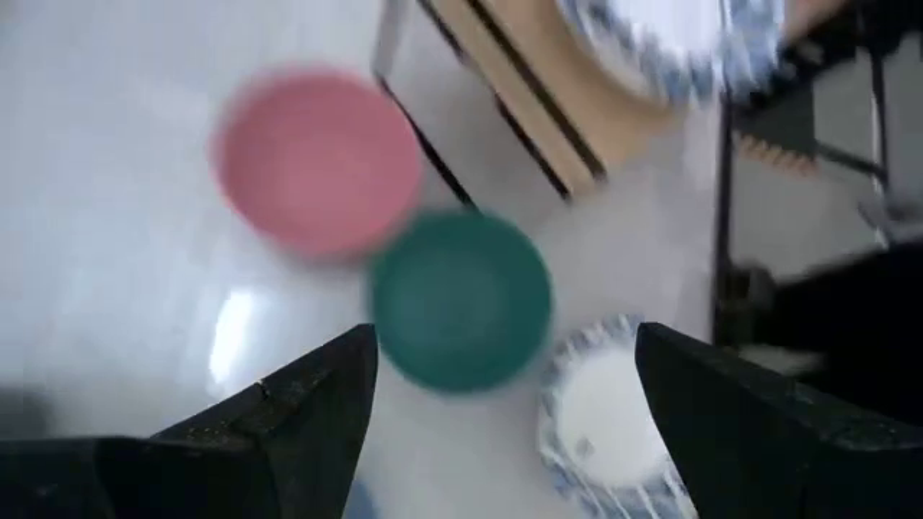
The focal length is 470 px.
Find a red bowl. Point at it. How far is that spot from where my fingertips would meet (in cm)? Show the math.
Where the fingertips would meet: pixel (509, 346), depth ≈ 11.0 cm
Red bowl: pixel (319, 165), depth ≈ 42.0 cm
Ahead = object depth - fingertip depth = 42.0 - 11.0 = 31.0 cm
Right of the fingertips ≈ -14.2 cm
Down from the fingertips ≈ -10.9 cm
Total distance = √(ahead² + right² + down²) = √(31.0² + (-14.2)² + (-10.9)²) = 35.8 cm
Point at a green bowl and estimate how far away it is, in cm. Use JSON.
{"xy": [459, 297], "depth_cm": 43.7}
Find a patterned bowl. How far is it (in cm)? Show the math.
Position in the image: (678, 77)
Edges: (590, 52), (776, 52)
Apparent size = 776 - 590 = 186 px
Actual size ≈ 11.7 cm
Distance from the camera = focal length × actual size / apparent size = 470 × 11.7 / 186 = 29.6 cm
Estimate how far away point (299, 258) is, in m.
0.416
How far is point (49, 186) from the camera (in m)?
0.371
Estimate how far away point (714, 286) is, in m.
0.536
